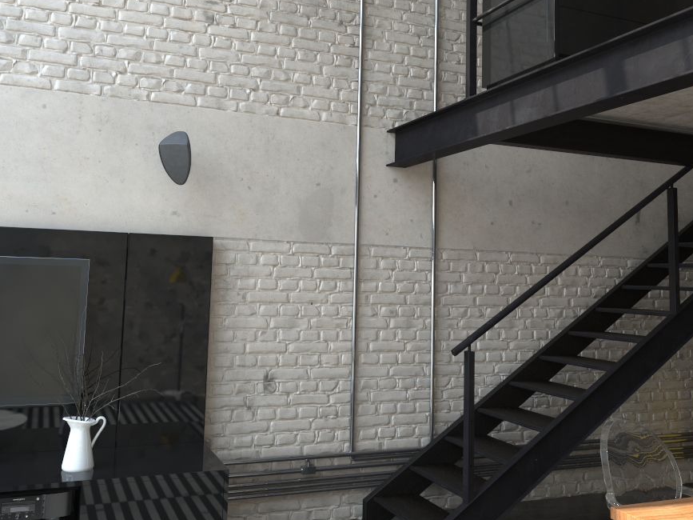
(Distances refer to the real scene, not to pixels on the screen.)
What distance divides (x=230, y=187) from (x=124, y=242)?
0.72m

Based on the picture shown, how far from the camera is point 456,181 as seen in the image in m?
4.92

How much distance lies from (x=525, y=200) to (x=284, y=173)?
1.84 m

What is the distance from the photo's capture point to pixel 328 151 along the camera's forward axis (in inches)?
179

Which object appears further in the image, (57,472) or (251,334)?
(251,334)

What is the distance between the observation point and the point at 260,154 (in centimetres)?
436

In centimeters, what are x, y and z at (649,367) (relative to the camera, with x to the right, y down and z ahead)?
(182, 64, 436)

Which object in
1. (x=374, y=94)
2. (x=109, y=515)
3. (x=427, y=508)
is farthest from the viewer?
(x=374, y=94)

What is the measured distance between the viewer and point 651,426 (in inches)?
219

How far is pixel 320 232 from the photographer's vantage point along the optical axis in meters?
4.52

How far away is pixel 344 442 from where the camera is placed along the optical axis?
457 centimetres

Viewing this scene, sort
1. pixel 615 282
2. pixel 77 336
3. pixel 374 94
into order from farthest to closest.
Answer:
pixel 615 282
pixel 374 94
pixel 77 336

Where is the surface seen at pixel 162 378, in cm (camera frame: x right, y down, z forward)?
(-104, 66, 403)

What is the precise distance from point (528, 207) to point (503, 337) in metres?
0.95

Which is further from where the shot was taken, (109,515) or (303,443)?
(303,443)

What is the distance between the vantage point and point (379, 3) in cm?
471

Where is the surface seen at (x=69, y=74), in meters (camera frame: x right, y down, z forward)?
(-1.57, -1.05, 3.93)

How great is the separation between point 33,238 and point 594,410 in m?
3.28

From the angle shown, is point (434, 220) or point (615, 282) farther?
point (615, 282)

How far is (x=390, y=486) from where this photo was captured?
4439mm

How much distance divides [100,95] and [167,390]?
1728mm

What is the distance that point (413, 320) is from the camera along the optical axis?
15.7ft

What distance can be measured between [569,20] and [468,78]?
26.1 inches
